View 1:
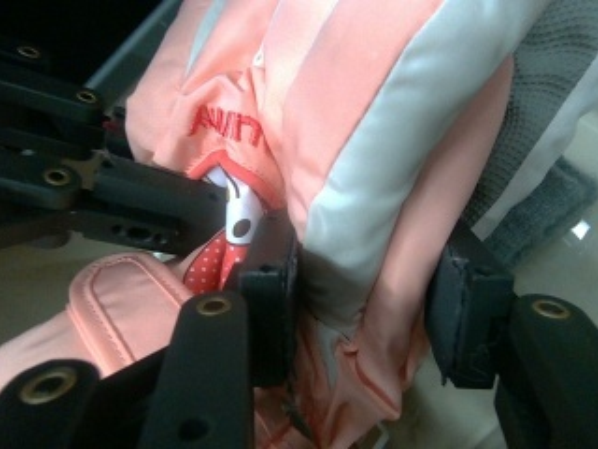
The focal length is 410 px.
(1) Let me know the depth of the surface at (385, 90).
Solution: 6.3 cm.
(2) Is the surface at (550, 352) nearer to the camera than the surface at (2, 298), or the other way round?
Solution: The surface at (550, 352).
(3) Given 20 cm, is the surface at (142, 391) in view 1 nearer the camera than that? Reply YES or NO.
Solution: YES.
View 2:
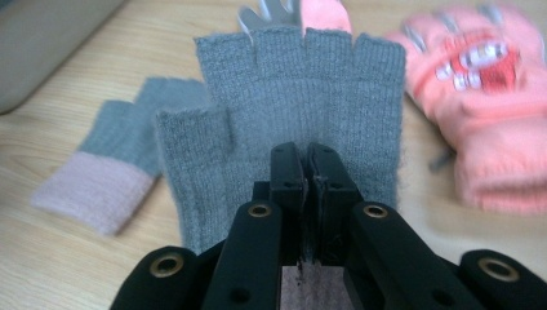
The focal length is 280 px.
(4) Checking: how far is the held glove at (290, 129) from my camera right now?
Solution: 10.6 cm.
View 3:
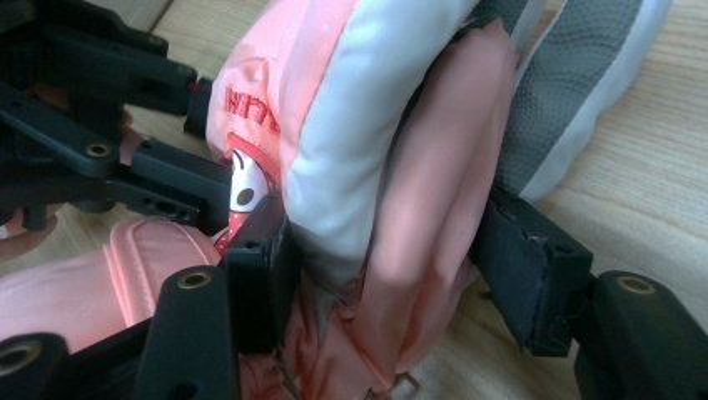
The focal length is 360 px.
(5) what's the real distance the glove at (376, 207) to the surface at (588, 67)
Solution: 6.8 cm.
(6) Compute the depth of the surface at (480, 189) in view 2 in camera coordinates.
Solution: 16.3 cm.
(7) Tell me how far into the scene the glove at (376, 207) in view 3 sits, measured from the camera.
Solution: 7.5 cm.
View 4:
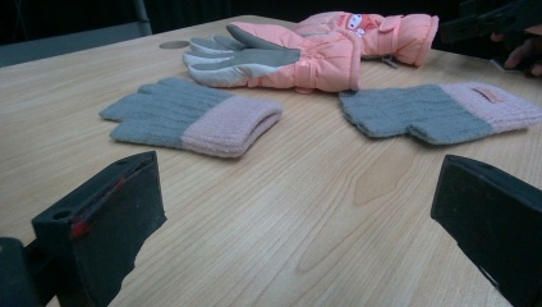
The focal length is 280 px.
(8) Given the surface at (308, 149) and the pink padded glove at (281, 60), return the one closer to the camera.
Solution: The surface at (308, 149).
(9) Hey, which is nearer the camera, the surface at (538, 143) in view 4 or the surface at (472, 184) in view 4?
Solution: The surface at (472, 184) in view 4.
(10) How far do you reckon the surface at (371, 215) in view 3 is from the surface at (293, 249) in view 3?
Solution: 2.0 cm.
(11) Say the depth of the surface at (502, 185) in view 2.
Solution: 15.6 cm.
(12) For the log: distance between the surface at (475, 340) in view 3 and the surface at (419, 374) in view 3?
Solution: 2.1 cm.
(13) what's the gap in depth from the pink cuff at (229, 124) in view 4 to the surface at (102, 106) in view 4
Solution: 6.0 cm.
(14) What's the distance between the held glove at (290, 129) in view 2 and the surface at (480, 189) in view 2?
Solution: 13.2 cm.
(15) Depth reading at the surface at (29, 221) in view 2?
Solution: 22.0 cm.
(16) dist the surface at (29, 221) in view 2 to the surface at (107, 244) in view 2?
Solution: 7.6 cm.
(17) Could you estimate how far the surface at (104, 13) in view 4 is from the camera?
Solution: 142.9 cm.
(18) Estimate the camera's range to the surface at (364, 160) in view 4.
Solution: 20.6 cm.
